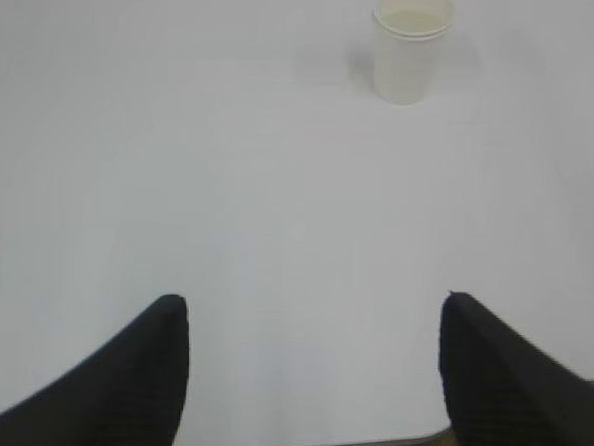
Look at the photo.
[request] How far into the scene is point [415, 61], counting from the camera?
[reply] 17.1 inches
[request] Tell me if point [520, 88] is nearer to the camera than 30 inches.
[reply] yes
[request] Point [74, 28]: more than 9.2 inches from the lens or not?
[reply] yes
